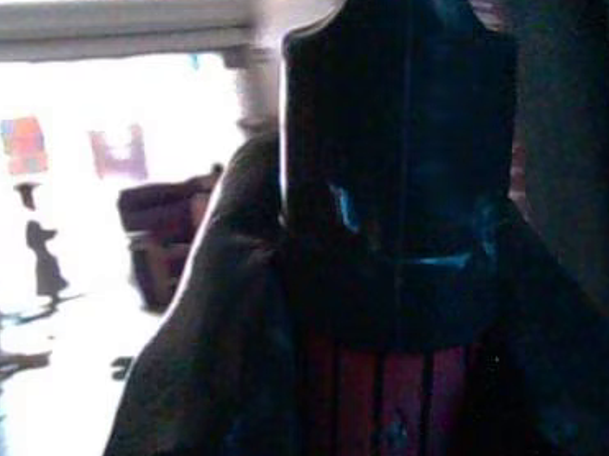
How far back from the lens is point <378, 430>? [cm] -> 6.4 cm
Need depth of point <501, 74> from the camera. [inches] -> 2.4 in
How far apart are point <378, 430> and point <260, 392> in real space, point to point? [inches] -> 0.6 in
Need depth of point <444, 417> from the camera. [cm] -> 6.5 cm
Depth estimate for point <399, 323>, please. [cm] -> 6.1 cm
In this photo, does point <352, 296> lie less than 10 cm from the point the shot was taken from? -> Yep
